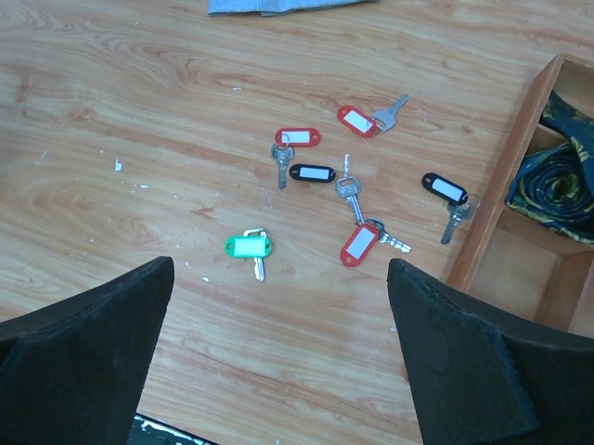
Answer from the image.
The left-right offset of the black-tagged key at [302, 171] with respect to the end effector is 1.4 cm right.
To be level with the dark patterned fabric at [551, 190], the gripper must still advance 14.9 cm.
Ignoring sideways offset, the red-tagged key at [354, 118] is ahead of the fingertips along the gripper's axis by 25.6 cm.
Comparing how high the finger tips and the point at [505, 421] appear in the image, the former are higher.
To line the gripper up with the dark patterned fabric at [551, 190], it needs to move 24.0 cm right.
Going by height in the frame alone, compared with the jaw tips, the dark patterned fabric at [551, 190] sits higher.
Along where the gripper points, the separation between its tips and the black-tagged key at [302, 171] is 20.2 cm.
